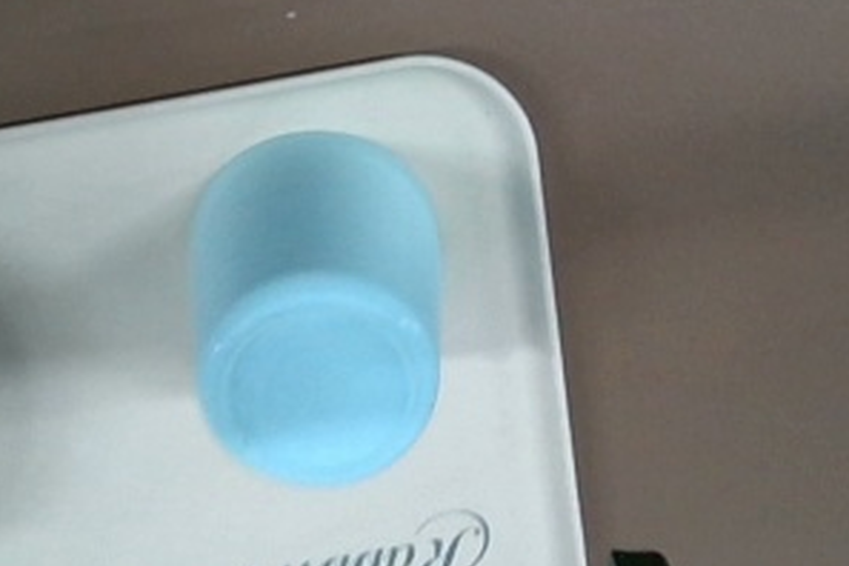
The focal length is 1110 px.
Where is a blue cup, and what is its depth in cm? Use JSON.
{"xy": [318, 232], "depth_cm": 26.8}
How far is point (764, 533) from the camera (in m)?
0.379
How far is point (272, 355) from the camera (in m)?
0.251
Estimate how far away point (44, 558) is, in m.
0.362
